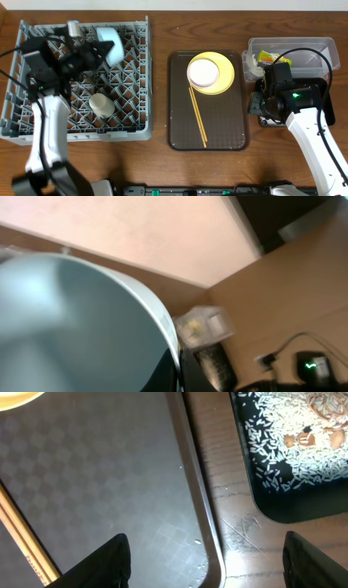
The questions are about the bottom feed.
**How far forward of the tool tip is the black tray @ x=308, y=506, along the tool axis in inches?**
3.9

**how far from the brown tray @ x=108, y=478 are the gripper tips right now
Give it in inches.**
6.2

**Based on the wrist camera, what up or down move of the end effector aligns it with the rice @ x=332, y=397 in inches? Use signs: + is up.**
1.3

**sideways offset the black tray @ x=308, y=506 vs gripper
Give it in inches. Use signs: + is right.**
3.3

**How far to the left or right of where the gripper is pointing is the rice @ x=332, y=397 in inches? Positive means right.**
4.0

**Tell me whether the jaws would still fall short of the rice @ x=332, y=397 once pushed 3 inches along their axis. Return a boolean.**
true

